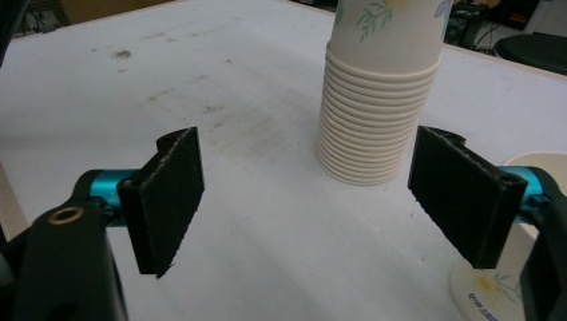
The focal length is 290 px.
The distance between the lens and pixel (433, 104) is 12.2 inches.
The estimated depth of pixel (229, 40) from the camera is 17.4 inches.
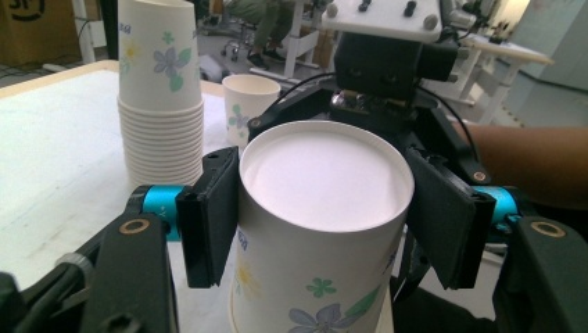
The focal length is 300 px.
The distance between the lens and pixel (511, 258) is 2.7 inches.
The estimated depth of pixel (574, 31) from the camera is 119.1 inches.
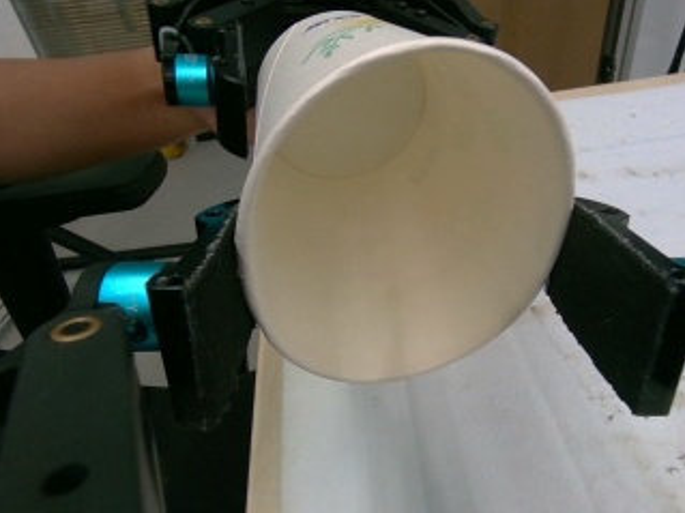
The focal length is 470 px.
The distance between the lens and pixel (402, 41) is 2.9 inches.
The estimated depth of pixel (84, 370) from the camera is 2.5 inches.
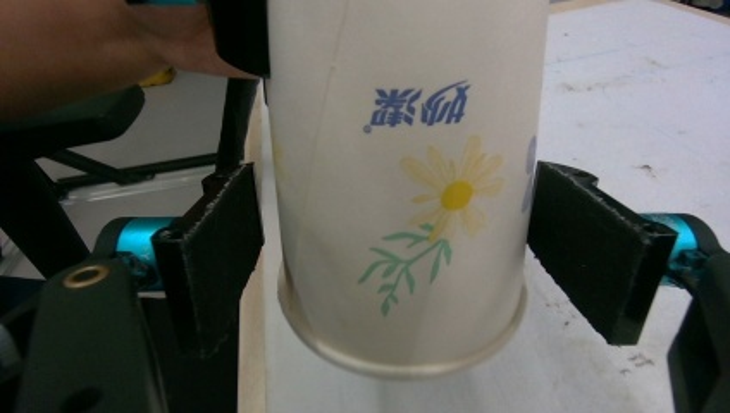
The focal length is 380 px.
The distance between the lens and pixel (348, 159) is 2.9 inches.
The estimated depth of pixel (460, 215) from the camera is 3.1 inches.
